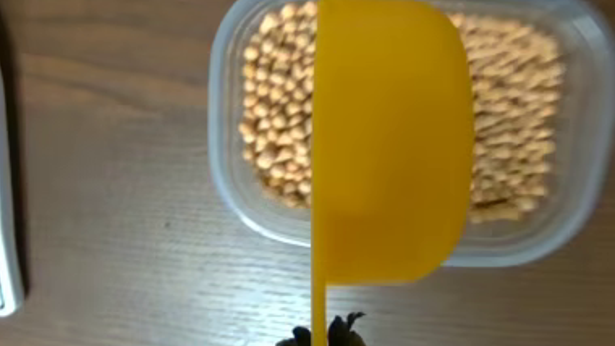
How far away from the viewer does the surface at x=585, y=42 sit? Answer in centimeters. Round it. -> 20 centimeters.
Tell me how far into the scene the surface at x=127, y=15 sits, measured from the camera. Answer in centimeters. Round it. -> 29 centimeters.
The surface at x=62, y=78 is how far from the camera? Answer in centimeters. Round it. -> 31 centimeters.
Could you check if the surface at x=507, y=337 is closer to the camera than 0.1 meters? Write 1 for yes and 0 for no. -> 0
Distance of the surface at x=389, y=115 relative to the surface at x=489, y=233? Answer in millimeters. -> 154 millimeters.
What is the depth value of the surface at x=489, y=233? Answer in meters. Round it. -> 0.23 meters.
